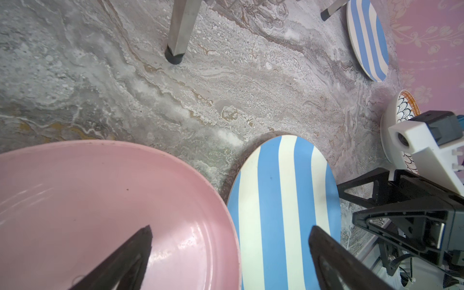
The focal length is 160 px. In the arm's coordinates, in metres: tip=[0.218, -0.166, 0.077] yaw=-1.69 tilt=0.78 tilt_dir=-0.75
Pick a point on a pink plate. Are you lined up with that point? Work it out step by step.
Pink plate: at (83, 192)
Going straight down, the gripper lands at: (202, 214)
Gap right in the picture ≈ -0.079 m
Gap up in the picture ≈ 0.022 m
Picture right, in the arm's axes = (cos(yaw), sin(yaw)) = (cos(-1.69), sin(-1.69)) = (-0.119, -0.993)
Picture up, in the arm's axes = (-sin(yaw), cos(yaw)) = (0.993, -0.119)
Move = gap right × picture right + gap up × picture up = -0.079 × (-0.119, -0.993) + 0.022 × (0.993, -0.119) = (0.031, 0.076) m
Goal = tip + move = (0.218, -0.166) + (0.031, 0.076) = (0.249, -0.090) m
Length of the move = √(0.031² + 0.076²) = 0.082 m
Lined up (within 0.02 m)? 0.082 ≥ 0.02, so no
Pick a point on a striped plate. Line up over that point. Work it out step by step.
Striped plate: at (284, 193)
Going straight down, the gripper lands at: (202, 214)
Gap right in the picture ≈ 0.115 m
Gap up in the picture ≈ 0.004 m
Picture right, in the arm's axes = (cos(yaw), sin(yaw)) = (cos(-1.69), sin(-1.69)) = (-0.119, -0.993)
Picture up, in the arm's axes = (-sin(yaw), cos(yaw)) = (0.993, -0.119)
Move = gap right × picture right + gap up × picture up = 0.115 × (-0.119, -0.993) + 0.004 × (0.993, -0.119) = (-0.010, -0.115) m
Goal = tip + move = (0.218, -0.166) + (-0.010, -0.115) = (0.208, -0.281) m
Length of the move = √((-0.010)² + (-0.115)²) = 0.115 m
Already lined up (within 0.02 m)? 0.115 ≥ 0.02, so no
